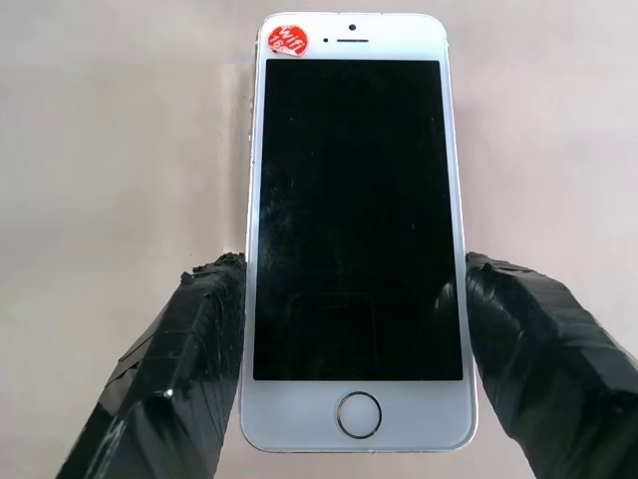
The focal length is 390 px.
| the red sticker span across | 11mm |
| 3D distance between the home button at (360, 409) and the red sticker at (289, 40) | 99mm |
